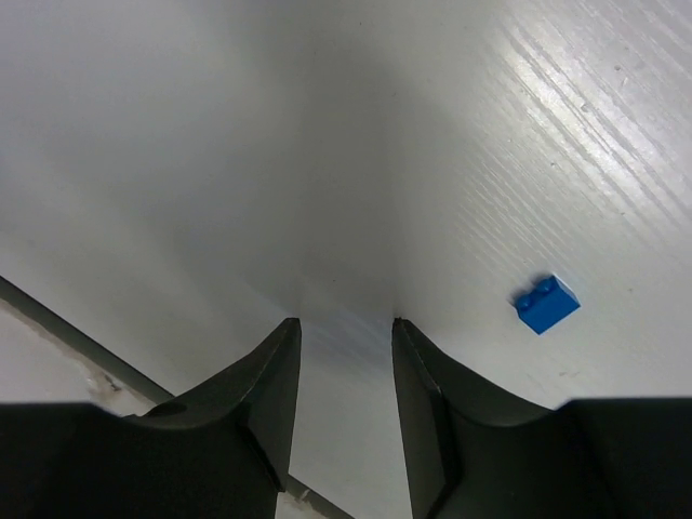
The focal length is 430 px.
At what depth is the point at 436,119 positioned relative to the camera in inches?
4.63

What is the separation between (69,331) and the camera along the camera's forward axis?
17.9cm

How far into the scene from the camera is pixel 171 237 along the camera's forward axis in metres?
0.150

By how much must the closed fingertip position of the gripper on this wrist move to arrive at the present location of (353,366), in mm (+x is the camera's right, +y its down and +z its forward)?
(2, 17, 13)

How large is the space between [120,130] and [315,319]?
0.090 m

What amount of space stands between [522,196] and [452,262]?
1.14 inches

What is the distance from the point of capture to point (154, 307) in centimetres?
16.6

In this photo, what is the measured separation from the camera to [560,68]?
10.7cm

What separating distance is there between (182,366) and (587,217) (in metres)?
0.160

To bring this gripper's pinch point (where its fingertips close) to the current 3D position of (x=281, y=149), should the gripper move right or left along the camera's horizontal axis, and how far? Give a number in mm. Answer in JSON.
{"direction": "left", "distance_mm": 19}

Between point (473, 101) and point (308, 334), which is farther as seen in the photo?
point (308, 334)

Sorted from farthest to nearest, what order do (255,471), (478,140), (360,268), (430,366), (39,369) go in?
(39,369), (360,268), (478,140), (430,366), (255,471)

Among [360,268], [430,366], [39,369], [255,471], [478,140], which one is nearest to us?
[255,471]

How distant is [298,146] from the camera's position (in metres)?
0.128

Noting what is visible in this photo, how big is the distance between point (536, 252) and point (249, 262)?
0.095 meters

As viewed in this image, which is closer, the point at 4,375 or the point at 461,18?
the point at 461,18

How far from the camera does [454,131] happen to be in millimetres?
118

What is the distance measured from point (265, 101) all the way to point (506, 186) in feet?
0.243

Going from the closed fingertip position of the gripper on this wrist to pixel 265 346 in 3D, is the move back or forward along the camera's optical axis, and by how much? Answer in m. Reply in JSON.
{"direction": "back", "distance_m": 0.037}

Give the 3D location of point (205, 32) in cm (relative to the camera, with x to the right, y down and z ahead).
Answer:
(-4.1, -6.5, 11.8)

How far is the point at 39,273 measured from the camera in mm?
168

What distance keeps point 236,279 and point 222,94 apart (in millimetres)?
62

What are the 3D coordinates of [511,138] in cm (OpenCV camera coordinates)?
(4.3, -3.5, 11.7)

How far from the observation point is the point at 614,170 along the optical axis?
0.379ft

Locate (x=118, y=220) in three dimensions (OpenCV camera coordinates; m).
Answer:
(-0.084, -0.016, 0.150)

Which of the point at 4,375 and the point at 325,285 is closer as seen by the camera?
the point at 325,285

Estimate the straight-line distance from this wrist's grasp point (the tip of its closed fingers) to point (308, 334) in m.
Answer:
0.018
